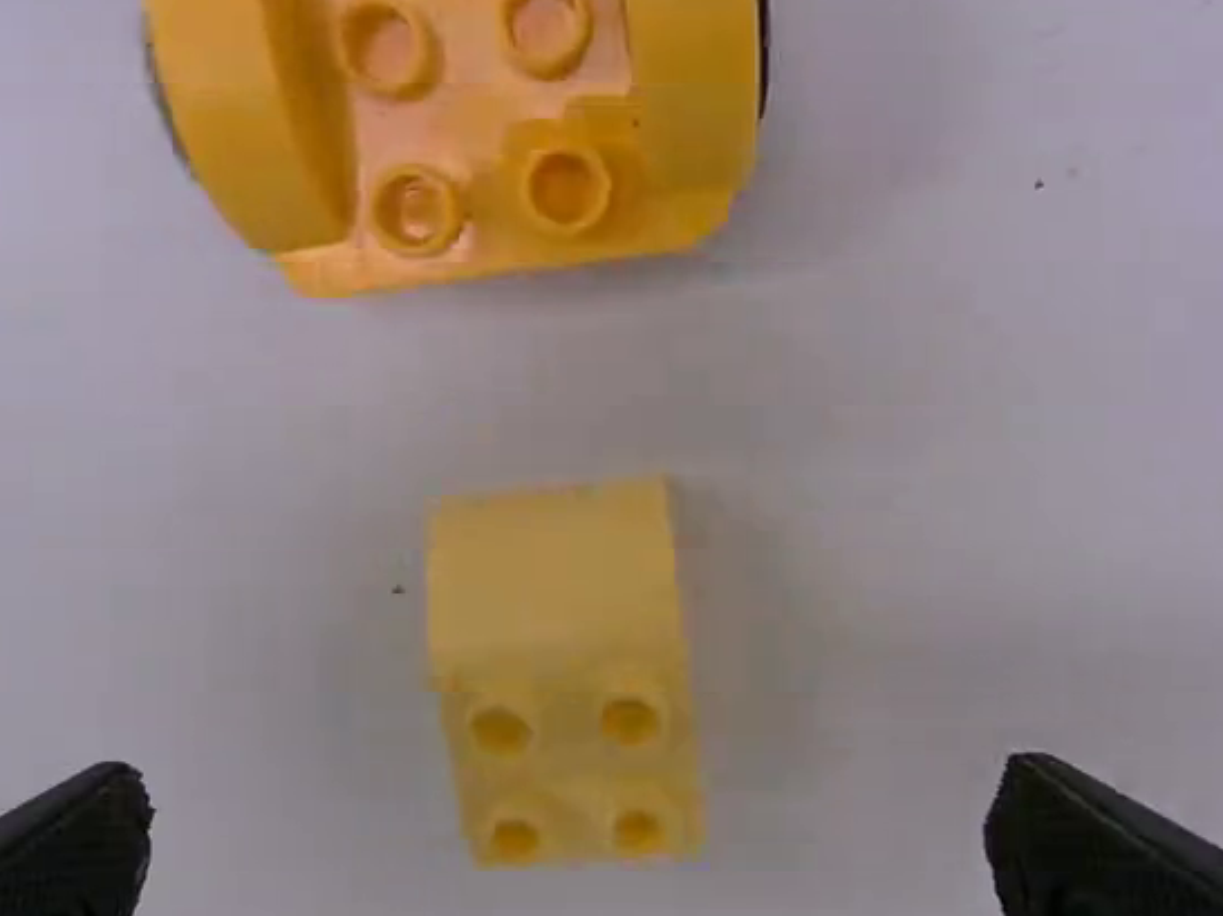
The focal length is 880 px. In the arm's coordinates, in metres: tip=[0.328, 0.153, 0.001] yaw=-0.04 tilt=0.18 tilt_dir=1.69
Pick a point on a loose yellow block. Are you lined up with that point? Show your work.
Loose yellow block: at (561, 666)
Spot straight below the gripper: (579, 729)
Gap right in the image ≈ -0.002 m
Gap up in the image ≈ 0.009 m
Image right, in the arm's axes = (cos(yaw), sin(yaw)) = (cos(-0.04), sin(-0.04)) = (0.999, -0.040)
Image up, in the arm's axes = (-sin(yaw), cos(yaw)) = (0.040, 0.999)
Move = gap right * image right + gap up * image up = -0.002 * (0.999, -0.040) + 0.009 * (0.040, 0.999) = (-0.002, 0.009) m
New position = tip + move = (0.328, 0.153) + (-0.002, 0.009) = (0.326, 0.162) m
Length of the move = sqrt((-0.002)^2 + 0.009^2) = 0.009 m
Lined up (within 0.02 m)? 0.009 < 0.02, so yes
